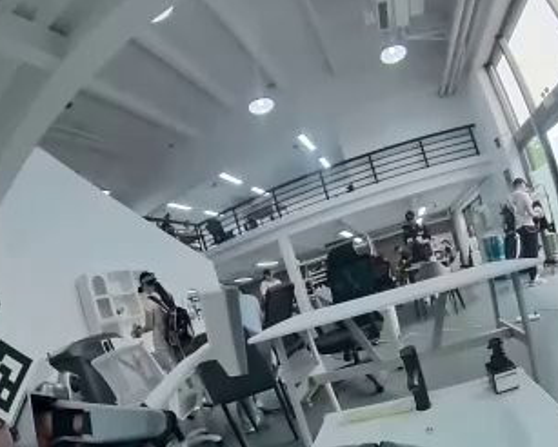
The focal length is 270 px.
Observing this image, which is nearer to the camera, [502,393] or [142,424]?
[142,424]

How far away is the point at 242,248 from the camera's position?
23.272 feet

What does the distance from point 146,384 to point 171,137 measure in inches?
257.36

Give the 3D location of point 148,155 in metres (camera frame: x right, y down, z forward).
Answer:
(-3.272, -1.767, 7.275)

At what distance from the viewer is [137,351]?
60.28 inches

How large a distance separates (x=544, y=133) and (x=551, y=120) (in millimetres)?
343

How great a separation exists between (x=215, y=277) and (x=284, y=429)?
4515mm

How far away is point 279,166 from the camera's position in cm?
713.3

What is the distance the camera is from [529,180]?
12.853ft

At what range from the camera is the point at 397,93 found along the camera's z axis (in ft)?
20.39

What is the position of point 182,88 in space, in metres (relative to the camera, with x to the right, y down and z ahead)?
(-2.193, -2.985, 6.343)

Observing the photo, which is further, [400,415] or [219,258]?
[219,258]

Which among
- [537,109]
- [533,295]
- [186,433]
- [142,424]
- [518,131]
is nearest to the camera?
[142,424]

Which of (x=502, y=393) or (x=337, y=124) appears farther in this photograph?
(x=337, y=124)

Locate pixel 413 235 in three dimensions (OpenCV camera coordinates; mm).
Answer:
(2255, 113, 4365)

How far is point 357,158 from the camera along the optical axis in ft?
21.23

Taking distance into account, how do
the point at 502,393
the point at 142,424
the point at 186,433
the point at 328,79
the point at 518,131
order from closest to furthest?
the point at 142,424
the point at 502,393
the point at 186,433
the point at 518,131
the point at 328,79

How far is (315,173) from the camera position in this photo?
6.86 metres

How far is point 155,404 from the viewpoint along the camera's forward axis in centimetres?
22.9

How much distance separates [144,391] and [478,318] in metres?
3.08

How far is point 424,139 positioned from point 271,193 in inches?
151.02

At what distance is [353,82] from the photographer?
20.649 feet

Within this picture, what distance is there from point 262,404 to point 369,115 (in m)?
6.45
